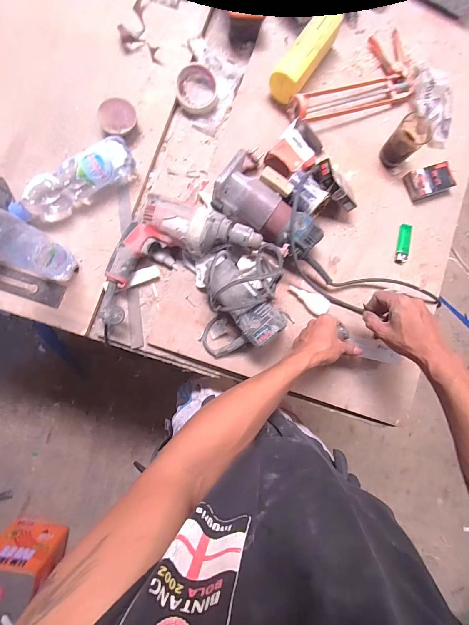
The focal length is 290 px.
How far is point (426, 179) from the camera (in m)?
0.611
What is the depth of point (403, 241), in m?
0.609
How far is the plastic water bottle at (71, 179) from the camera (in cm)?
53.9
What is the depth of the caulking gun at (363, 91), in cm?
61.6
